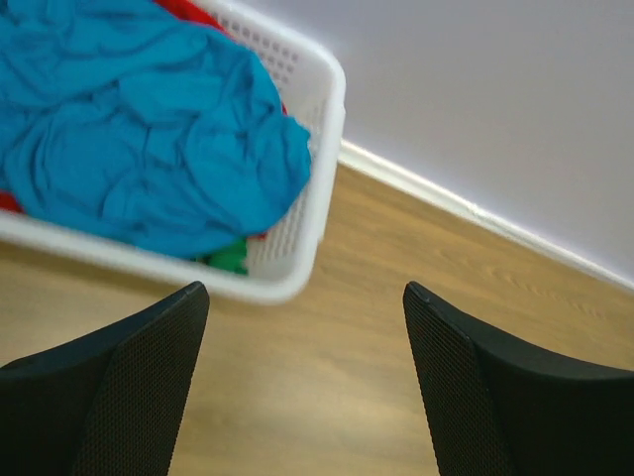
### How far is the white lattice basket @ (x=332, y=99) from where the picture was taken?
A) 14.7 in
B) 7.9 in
A

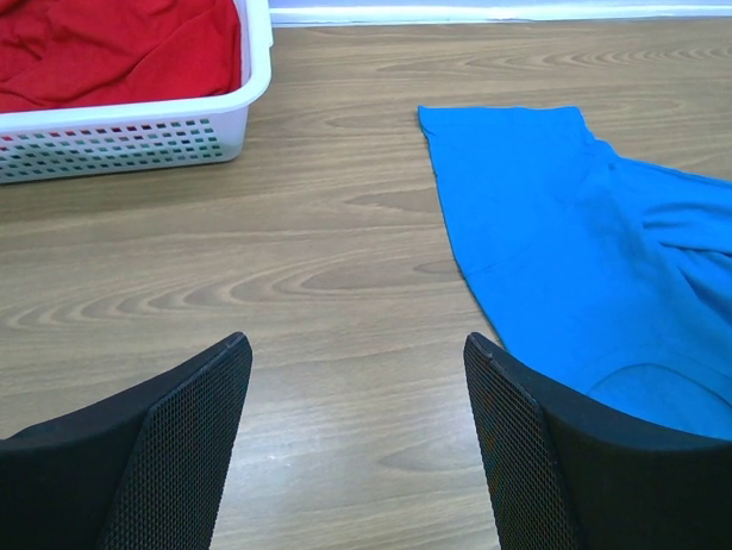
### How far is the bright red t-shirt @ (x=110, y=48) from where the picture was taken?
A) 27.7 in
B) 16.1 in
B

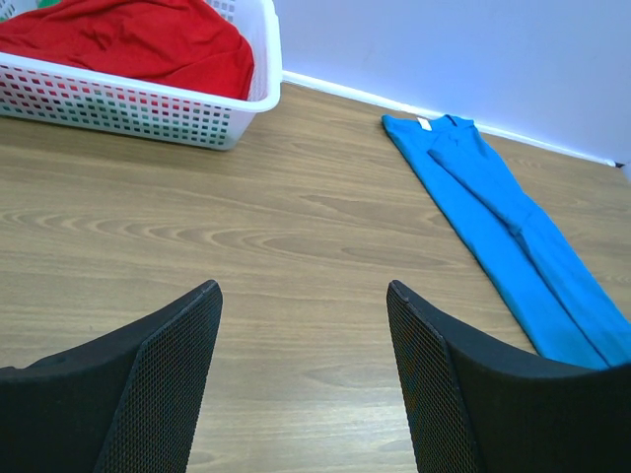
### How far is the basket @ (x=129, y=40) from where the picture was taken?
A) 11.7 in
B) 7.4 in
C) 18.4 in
C

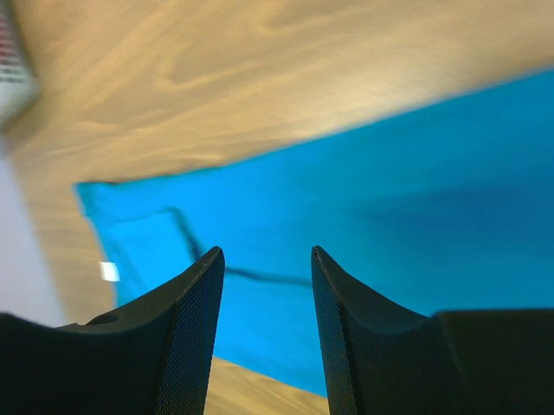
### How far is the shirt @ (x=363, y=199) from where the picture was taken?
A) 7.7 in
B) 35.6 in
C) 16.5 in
A

